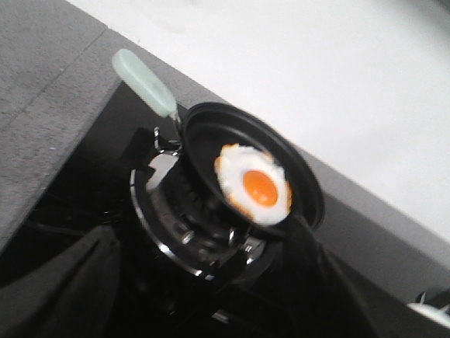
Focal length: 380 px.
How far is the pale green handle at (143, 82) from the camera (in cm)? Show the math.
True size ~ 6.7 cm
Opposite edges: (115, 54), (175, 113)
Apparent size = sqrt((175 - 115)**2 + (113 - 54)**2) = 84 px
Distance = focal length * true size / apparent size = 380 * 6.7 / 84 = 30.3 cm
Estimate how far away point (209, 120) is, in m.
0.403
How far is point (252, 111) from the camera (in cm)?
64.3
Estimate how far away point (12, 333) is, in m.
0.063
